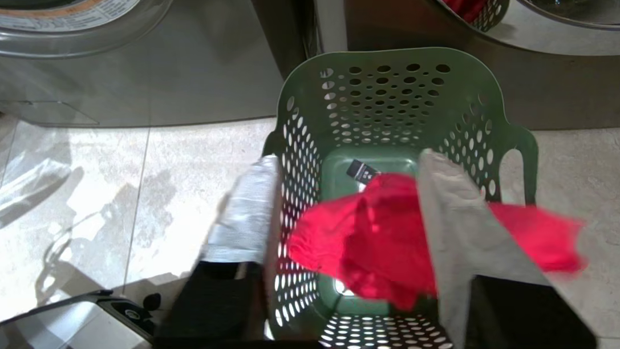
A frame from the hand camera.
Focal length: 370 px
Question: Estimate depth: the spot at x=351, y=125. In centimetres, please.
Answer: In this image, the depth of the spot at x=351, y=125 is roughly 62.9 centimetres.

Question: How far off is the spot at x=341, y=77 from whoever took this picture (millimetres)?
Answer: The camera is separated from the spot at x=341, y=77 by 504 millimetres.

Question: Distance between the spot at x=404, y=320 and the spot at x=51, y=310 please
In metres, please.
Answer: The spot at x=404, y=320 and the spot at x=51, y=310 are 0.504 metres apart.

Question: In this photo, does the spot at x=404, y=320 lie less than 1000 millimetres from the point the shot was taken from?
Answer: yes

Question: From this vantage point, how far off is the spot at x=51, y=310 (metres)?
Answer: The range from the camera to the spot at x=51, y=310 is 0.483 metres.

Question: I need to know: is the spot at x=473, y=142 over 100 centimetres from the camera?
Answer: no

